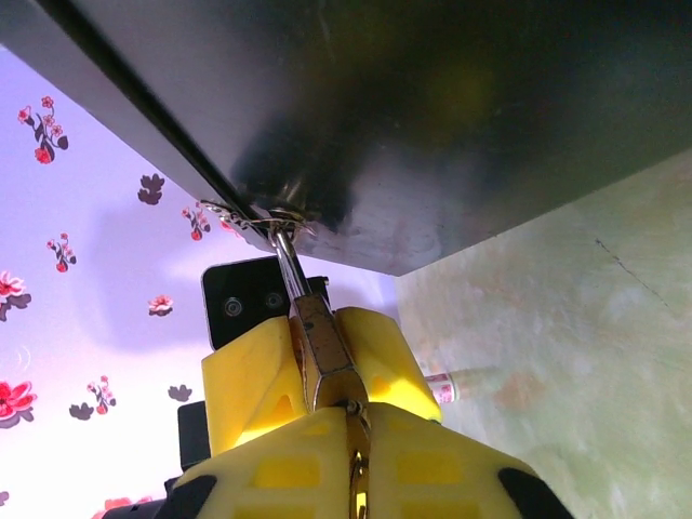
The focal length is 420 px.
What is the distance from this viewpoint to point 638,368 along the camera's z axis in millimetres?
155

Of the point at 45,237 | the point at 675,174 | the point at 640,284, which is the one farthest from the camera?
the point at 45,237

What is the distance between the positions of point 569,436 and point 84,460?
0.850 metres

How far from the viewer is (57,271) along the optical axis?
747 mm

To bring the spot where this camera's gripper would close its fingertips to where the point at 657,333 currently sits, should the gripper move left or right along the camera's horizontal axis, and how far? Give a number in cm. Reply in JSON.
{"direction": "right", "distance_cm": 10.4}

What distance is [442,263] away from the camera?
391mm

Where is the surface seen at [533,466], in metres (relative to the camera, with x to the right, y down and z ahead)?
(0.117, 0.131, 0.264)

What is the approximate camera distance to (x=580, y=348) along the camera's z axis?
0.191 meters

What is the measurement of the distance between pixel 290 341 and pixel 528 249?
0.561ft

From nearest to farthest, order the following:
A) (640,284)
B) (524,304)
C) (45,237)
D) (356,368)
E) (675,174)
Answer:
(356,368), (675,174), (640,284), (524,304), (45,237)

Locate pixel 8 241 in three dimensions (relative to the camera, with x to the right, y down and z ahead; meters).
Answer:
(-0.607, -0.033, 0.741)

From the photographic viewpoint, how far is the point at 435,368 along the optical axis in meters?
0.497

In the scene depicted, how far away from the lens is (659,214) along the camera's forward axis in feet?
0.440

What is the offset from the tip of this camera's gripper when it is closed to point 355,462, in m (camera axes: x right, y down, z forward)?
(-0.001, 0.000, -0.017)

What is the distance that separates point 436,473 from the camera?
0.070m

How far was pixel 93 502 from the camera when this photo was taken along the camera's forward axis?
0.761m

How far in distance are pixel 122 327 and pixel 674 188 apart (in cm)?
82.1

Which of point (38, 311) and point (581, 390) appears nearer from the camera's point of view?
point (581, 390)

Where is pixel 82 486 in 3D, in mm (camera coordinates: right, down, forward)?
(-485, 412, 759)

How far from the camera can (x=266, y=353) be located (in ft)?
0.318

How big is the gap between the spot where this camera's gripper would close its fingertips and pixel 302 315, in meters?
0.027

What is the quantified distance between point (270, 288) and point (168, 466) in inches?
29.33

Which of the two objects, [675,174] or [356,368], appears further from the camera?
[675,174]

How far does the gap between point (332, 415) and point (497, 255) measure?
0.209 metres

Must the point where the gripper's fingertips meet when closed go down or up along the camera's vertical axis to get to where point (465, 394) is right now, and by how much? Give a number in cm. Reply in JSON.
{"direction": "down", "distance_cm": 8.8}

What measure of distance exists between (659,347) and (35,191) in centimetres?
90.8

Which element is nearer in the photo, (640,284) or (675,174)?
(675,174)
